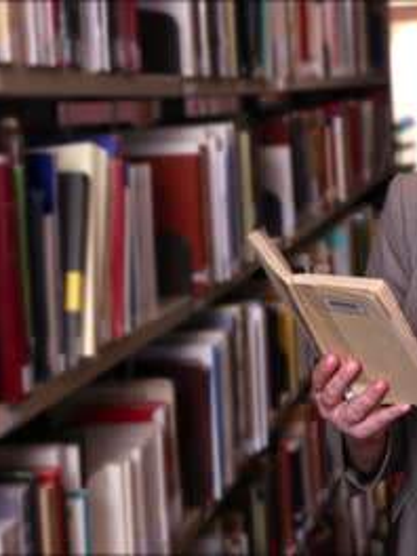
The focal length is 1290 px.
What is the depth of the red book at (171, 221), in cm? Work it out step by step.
Endpoints: (171, 148), (199, 291)
Real size ≈ 27.8 cm
Size in pixels = √((199 - 171)² + (291 - 148)²) = 146 px
Distance = focal length · real size / size in pixels = 1290 · 27.8 / 146 = 245.6 cm
